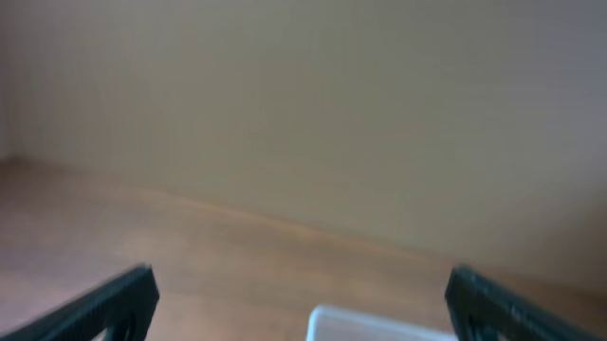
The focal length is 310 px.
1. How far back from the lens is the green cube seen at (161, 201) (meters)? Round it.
no green cube in view
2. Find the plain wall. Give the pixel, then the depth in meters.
(332, 105), 0.60 metres
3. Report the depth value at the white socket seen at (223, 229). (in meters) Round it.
not in the image
